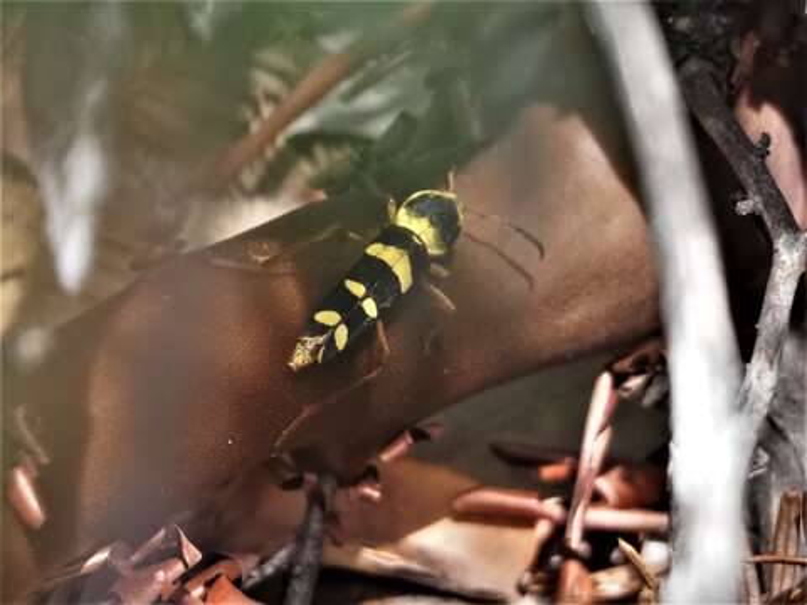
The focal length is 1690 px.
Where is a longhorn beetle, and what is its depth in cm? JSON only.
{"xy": [382, 274], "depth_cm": 11.9}
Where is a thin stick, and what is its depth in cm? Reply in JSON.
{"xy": [590, 456], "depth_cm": 12.6}
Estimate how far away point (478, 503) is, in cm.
12.9
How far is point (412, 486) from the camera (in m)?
0.130
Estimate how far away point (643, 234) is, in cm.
12.6
